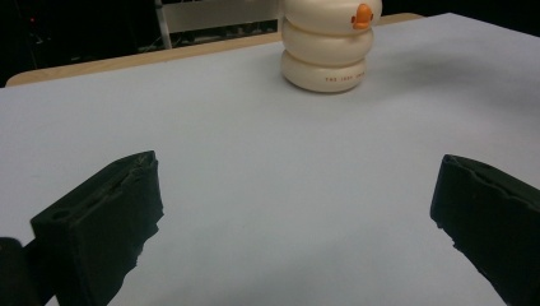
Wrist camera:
<question>Distance from camera to point (293, 124): does it exceed 65 cm?</question>
<answer>No</answer>
<question>Which is the closer of the two, point (233, 58) or point (126, 49)?</question>
<answer>Point (233, 58)</answer>
<question>Tell me the distance from the viewpoint to point (362, 273).</question>
<answer>16.2 cm</answer>
